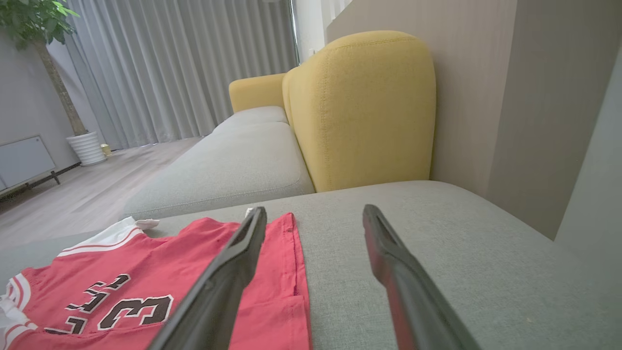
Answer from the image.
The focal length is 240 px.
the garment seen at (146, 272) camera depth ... 31.7 cm
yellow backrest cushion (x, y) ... (359, 107)
